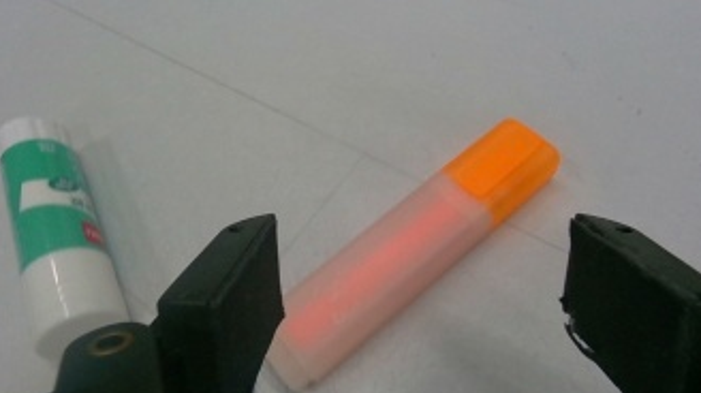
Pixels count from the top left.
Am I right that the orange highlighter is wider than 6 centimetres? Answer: no
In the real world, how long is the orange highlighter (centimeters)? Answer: 11.3
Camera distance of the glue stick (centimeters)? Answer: 15.0
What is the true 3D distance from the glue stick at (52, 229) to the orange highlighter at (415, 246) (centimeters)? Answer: 11.8
